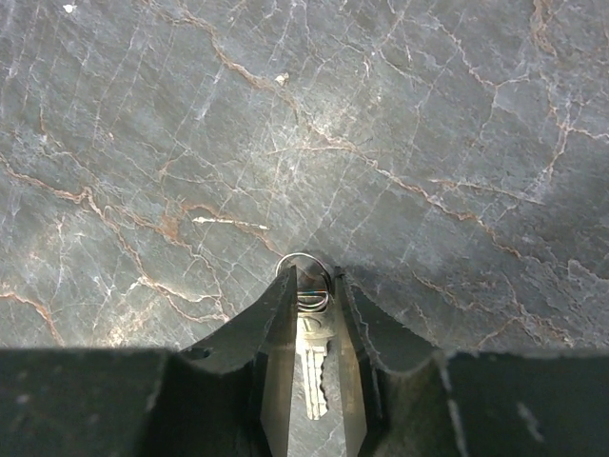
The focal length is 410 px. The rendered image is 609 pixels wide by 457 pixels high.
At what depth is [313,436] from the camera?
16.4 cm

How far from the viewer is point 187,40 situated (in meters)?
0.164

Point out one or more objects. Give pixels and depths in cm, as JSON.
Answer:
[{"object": "key", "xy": [312, 358], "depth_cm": 15.8}]

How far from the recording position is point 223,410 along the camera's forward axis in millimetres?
49

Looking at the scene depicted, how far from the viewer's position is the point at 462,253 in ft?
0.452

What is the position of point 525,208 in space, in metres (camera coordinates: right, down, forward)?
(0.072, -0.006, 0.130)

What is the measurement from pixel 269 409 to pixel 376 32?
0.124 metres

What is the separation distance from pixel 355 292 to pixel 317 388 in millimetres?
64

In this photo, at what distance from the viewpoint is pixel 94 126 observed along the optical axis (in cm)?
18.3

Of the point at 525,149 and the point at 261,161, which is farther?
the point at 261,161

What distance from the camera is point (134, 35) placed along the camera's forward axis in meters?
0.172

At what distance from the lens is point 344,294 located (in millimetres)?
114

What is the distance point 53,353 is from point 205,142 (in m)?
0.140

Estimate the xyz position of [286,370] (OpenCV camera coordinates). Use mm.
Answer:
(-4, 35, 102)

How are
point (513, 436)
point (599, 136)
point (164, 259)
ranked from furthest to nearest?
1. point (164, 259)
2. point (599, 136)
3. point (513, 436)

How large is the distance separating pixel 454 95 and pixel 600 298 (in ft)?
0.262

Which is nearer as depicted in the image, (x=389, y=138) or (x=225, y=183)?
(x=389, y=138)

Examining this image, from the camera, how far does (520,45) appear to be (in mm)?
126
